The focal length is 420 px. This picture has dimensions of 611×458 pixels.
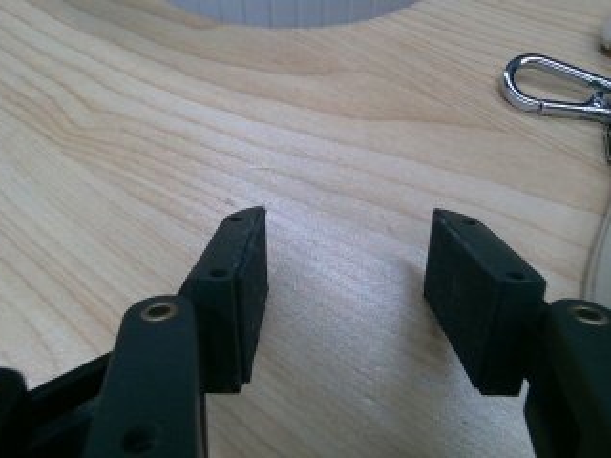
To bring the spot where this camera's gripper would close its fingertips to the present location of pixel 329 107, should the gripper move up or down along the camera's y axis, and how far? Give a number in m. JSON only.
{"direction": "up", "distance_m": 0.048}

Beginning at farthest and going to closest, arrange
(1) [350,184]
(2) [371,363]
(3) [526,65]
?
(3) [526,65], (1) [350,184], (2) [371,363]

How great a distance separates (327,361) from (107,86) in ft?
0.40

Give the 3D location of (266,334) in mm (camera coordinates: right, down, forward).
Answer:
(-10, 26, 104)

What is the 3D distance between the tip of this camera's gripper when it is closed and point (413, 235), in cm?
2.0

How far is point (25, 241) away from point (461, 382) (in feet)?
0.40

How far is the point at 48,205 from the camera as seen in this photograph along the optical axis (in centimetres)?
12.4

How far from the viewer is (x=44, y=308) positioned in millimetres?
108

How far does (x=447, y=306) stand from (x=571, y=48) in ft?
0.44

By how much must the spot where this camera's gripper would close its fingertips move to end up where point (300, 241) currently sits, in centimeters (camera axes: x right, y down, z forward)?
(-1.3, -0.3, 0.5)

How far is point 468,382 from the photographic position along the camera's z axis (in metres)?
0.10

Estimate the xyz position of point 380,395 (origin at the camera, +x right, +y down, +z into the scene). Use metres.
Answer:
(0.018, 0.039, 0.096)

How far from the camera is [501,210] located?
0.396ft

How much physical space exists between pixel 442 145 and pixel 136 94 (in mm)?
106

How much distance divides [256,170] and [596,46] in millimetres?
141

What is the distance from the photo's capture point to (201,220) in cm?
12.0

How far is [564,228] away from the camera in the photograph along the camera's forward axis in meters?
0.12

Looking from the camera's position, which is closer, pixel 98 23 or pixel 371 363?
pixel 371 363

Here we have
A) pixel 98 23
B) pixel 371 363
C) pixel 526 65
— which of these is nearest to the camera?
pixel 371 363

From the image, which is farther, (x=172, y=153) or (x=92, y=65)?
(x=92, y=65)

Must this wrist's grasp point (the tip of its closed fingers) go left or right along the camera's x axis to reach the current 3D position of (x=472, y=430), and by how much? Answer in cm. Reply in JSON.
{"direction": "right", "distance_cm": 2.6}

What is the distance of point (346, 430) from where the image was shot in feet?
0.30

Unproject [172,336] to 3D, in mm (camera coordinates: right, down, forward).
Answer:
(-19, 16, 61)

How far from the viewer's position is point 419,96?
14.4 cm

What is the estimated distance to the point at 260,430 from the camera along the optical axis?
9.3 cm

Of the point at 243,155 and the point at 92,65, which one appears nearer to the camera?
the point at 243,155
